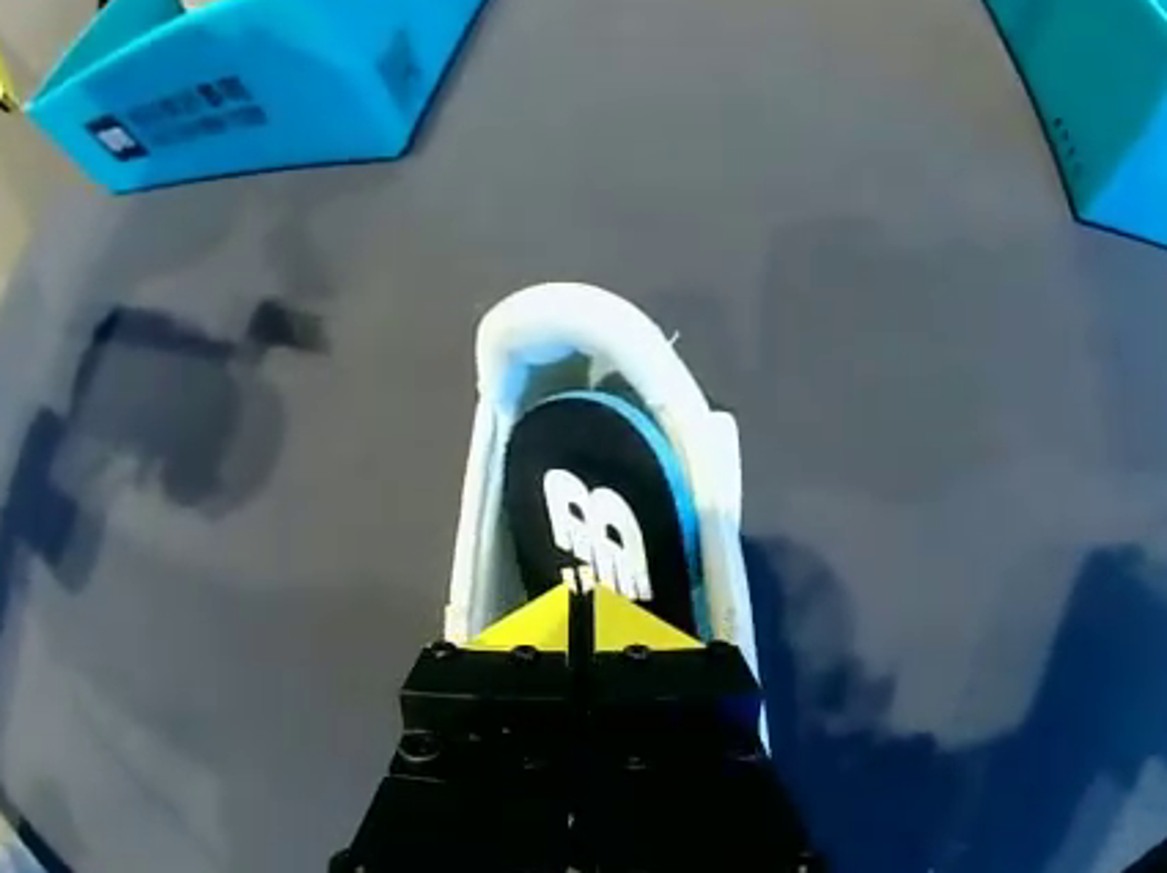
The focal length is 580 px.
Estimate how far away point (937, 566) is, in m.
0.196
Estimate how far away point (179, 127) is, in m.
0.307
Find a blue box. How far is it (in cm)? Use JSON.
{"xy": [317, 64], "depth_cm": 25.4}
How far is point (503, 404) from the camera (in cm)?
14.8
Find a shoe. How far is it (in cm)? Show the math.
Position in the image: (605, 468)
Endpoints: (468, 458), (741, 488)
Size in pixels = √((741 − 468)² + (488 − 458)²) = 275 px
Real size ≈ 7.1 cm
Depth = focal length × real size / size in pixels = 580 × 7.1 / 275 = 15.0 cm
